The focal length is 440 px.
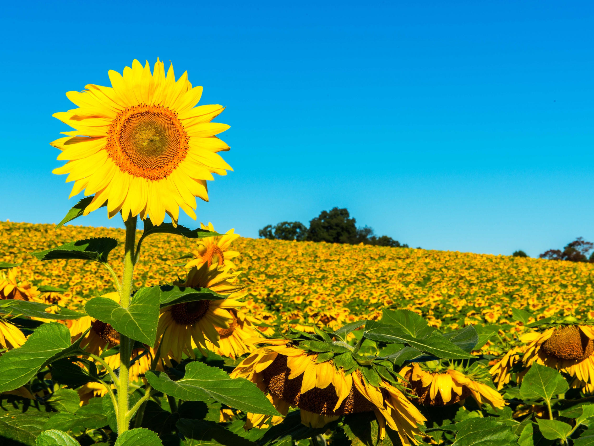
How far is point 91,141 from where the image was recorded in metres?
1.61

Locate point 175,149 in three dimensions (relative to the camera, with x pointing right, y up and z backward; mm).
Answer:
(-456, 275, -1675)

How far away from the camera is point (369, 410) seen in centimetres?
137

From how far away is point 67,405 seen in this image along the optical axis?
226 cm

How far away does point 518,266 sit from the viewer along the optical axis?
19378 millimetres

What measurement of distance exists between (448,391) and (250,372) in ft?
2.68

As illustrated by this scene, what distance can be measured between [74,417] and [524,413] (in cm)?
242

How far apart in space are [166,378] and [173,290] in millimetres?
294

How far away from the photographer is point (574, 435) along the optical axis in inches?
84.6

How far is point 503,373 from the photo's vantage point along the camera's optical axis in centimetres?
257

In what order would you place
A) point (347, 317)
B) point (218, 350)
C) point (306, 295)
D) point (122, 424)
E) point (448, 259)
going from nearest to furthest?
point (122, 424)
point (218, 350)
point (347, 317)
point (306, 295)
point (448, 259)

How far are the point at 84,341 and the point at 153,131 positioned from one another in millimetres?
1306

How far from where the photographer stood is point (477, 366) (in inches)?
79.2

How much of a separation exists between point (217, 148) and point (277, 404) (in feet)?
3.25

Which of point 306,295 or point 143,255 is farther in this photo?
point 143,255

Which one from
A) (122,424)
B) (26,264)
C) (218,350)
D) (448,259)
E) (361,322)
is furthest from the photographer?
(448,259)

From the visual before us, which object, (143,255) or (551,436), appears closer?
(551,436)

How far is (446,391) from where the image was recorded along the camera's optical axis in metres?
1.78

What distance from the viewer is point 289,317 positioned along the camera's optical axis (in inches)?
252

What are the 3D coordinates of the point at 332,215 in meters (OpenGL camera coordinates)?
(4.36, 0.94, -54.32)

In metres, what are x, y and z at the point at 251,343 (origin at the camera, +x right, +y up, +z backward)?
(-0.15, -0.39, -1.44)

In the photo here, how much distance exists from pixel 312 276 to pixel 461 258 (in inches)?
367
